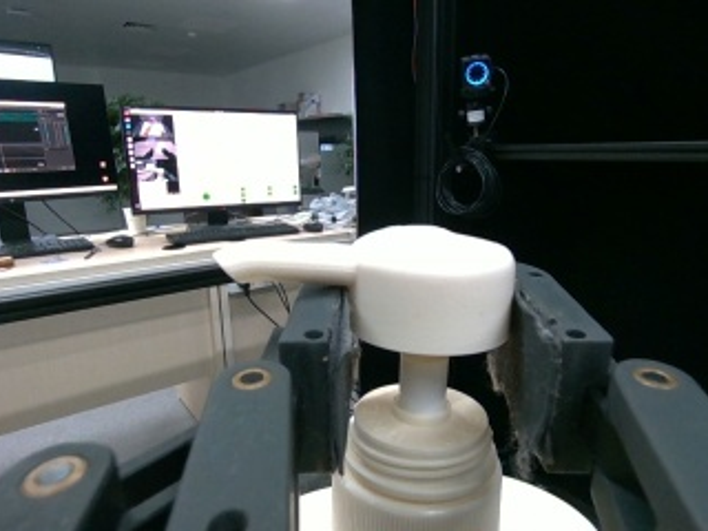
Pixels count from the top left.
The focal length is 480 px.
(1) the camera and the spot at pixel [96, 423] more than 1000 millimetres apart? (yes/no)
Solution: yes
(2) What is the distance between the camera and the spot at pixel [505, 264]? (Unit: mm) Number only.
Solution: 89
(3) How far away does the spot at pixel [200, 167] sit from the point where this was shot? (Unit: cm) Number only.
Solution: 172.8
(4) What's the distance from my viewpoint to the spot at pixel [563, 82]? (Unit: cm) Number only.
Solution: 100.3
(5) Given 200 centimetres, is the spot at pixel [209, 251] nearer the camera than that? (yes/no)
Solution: yes
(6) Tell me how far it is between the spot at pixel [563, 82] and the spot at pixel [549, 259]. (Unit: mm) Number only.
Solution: 391
